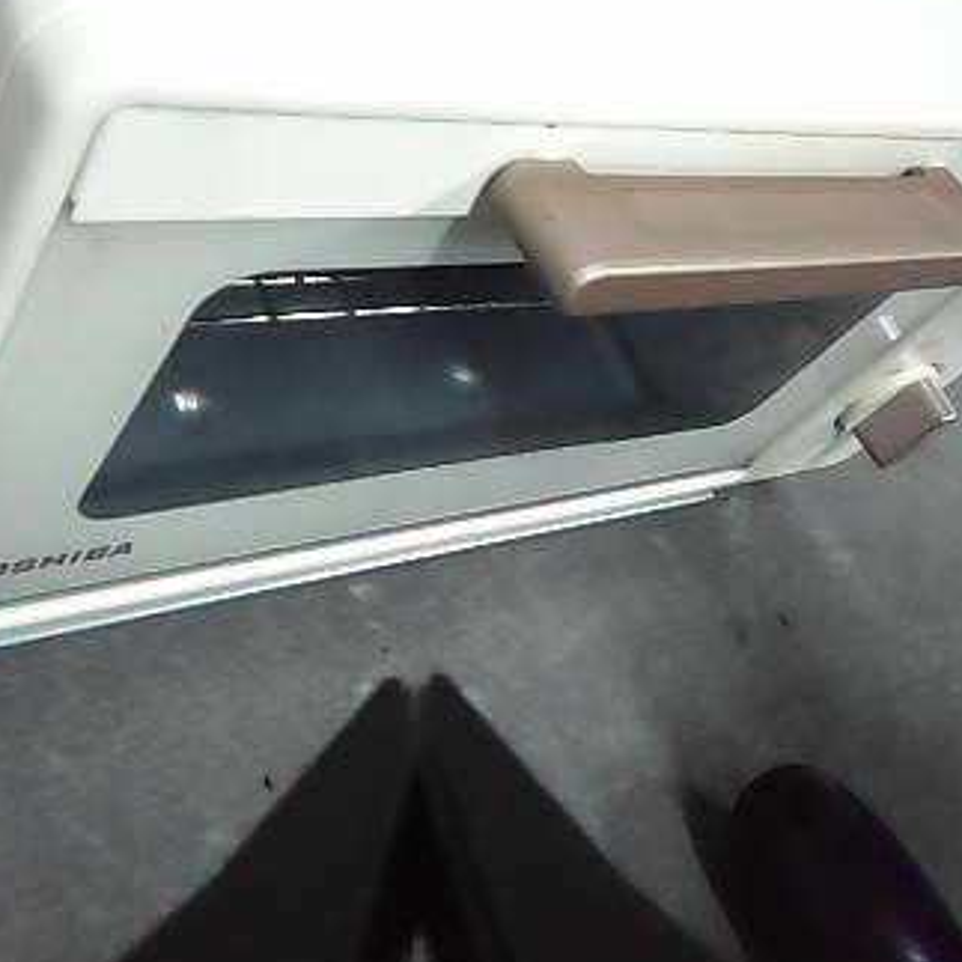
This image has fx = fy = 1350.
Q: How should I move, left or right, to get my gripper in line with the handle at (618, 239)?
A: Right.
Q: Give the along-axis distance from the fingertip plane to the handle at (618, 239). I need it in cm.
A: About 11.8 cm.
